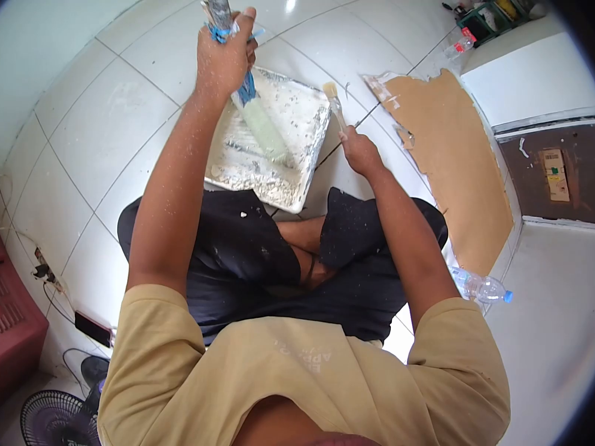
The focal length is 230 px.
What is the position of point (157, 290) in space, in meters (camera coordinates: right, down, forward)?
(-0.173, 0.085, 0.239)

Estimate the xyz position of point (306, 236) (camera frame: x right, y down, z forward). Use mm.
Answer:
(20, 30, 522)

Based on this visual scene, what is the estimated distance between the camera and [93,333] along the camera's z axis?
1.484 feet

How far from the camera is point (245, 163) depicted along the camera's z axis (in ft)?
1.827

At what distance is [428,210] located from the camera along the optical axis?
48.0 centimetres

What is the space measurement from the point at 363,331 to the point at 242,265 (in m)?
0.291

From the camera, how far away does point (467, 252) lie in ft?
2.557

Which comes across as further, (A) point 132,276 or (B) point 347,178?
(B) point 347,178

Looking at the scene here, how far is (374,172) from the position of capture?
1.597 feet

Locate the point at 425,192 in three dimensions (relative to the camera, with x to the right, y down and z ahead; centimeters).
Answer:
(44.5, -10.6, 70.3)

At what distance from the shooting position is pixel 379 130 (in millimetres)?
650

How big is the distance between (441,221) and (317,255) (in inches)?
12.25

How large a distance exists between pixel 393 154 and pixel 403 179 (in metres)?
0.088

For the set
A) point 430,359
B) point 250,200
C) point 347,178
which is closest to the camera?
point 430,359

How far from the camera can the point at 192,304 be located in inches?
13.86

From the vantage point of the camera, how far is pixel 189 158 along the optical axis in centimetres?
24.8

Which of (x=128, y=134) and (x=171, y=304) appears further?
(x=128, y=134)

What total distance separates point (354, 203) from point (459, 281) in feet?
1.759

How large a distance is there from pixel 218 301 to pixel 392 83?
851 millimetres

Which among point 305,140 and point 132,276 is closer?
point 132,276

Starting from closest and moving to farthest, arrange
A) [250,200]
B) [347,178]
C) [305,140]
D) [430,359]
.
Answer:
[430,359] < [250,200] < [305,140] < [347,178]

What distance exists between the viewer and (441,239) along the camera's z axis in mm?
461

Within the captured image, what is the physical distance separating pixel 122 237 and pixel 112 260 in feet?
0.896
